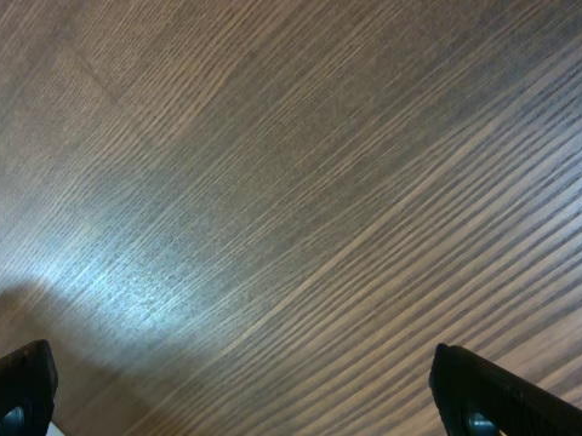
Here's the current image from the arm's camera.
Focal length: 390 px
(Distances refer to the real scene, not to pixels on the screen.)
Going straight from the point at column 165, row 59 to the point at column 143, row 107 covers 3.2 cm.
Looking through the camera, the point at column 526, row 368 is about 23.6 cm away.
Looking at the point at column 444, row 173 and the point at column 39, row 231, the camera sits closer to the point at column 444, row 173.
The scene depth at the point at column 108, row 97 is 24.4 cm.
In camera coordinates, the point at column 143, row 107 has a depth of 24.1 cm.
The point at column 165, row 59 lies at roughly 23.4 cm from the camera.
The distance of the point at column 108, row 97 from the point at column 39, row 231 is about 11.2 cm.
